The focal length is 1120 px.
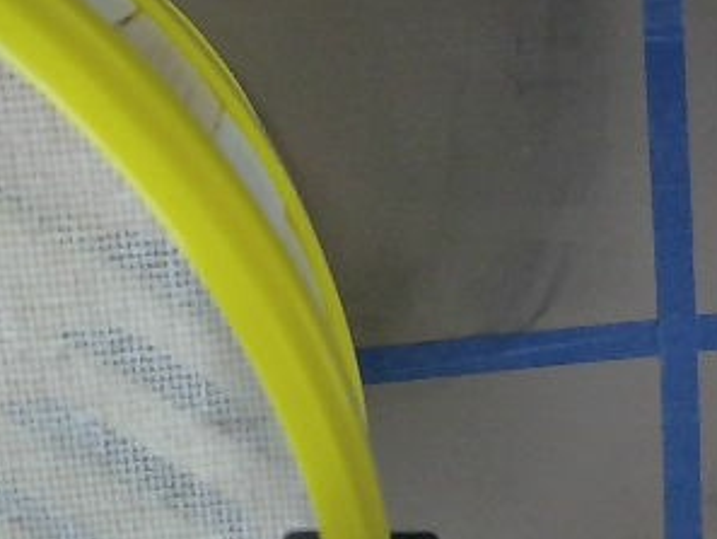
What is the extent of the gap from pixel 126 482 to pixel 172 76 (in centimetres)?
6.4

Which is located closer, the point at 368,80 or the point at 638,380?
the point at 368,80

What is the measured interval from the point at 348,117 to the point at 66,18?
0.537ft

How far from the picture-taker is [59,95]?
115 millimetres

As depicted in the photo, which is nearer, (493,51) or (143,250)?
(143,250)

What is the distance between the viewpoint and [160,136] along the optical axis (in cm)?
11.8

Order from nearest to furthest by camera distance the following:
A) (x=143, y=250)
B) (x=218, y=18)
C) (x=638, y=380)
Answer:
(x=143, y=250)
(x=218, y=18)
(x=638, y=380)

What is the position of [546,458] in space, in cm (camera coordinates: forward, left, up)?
(30.3, -4.9, -4.9)

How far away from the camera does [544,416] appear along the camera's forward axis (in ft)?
0.984

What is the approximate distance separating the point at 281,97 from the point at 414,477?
106mm

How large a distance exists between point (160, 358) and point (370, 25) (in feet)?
0.460

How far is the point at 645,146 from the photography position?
28.4 cm

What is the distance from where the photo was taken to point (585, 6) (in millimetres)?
275

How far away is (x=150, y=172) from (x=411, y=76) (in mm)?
166

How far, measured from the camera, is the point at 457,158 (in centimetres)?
28.2

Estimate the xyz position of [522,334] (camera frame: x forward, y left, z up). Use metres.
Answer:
(0.294, -0.042, -0.017)

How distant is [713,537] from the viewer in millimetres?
312

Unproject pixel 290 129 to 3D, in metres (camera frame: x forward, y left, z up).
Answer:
(0.276, 0.017, 0.035)

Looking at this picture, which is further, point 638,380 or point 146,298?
point 638,380

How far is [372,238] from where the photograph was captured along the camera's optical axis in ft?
0.935

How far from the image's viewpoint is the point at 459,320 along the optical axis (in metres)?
0.292

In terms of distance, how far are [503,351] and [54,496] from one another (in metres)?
0.156

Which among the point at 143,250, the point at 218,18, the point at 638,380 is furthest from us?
the point at 638,380
